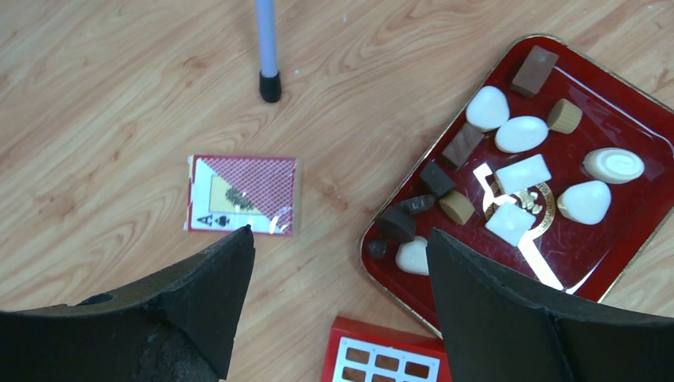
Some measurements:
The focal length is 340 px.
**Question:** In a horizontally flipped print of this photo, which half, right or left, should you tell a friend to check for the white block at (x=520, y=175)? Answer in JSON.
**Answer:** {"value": "left"}

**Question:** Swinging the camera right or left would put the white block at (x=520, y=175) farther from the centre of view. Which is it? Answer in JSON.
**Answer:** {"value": "left"}

